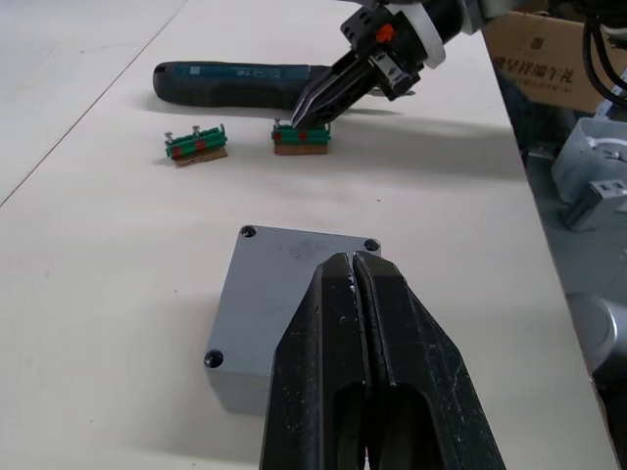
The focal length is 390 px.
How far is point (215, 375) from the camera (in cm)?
15.4
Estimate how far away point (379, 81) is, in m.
0.289
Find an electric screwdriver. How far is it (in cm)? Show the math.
Location: (235, 80)
Endpoints: (238, 107), (240, 64)
Apparent size = √((240 - 238)² + (107 - 64)²) = 43 px
Actual size ≈ 3.7 cm
Distance = focal length · actual size / apparent size = 390 · 3.7 / 43 = 33.6 cm
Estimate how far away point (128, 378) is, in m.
0.200
